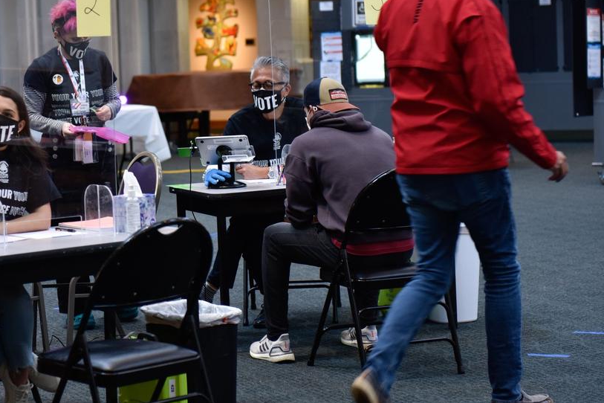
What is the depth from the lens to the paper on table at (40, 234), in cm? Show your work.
Edge pixels: (14, 236), (74, 233)
Actual span across the view ~ 20.4 cm
Span in pixels = sqrt((74 - 14)**2 + (236 - 233)**2) = 60 px
Focal length ~ 2120 px
Distance from the camera = focal length * actual span / span in pixels = 2120 * 20.4 / 60 = 720.8 cm
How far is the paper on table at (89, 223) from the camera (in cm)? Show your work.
Edge pixels: (59, 227), (113, 221)
Actual span across the view ~ 19.0 cm
Span in pixels = sqrt((113 - 59)**2 + (227 - 221)**2) = 54 px
Distance from the camera = focal length * actual span / span in pixels = 2120 * 19.0 / 54 = 745.9 cm
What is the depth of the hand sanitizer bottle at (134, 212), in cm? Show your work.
Edge pixels: (132, 184), (136, 231)
Actual span across the view ~ 16.2 cm
Span in pixels = sqrt((136 - 132)**2 + (231 - 184)**2) = 47 px
Distance from the camera = focal length * actual span / span in pixels = 2120 * 16.2 / 47 = 730.7 cm
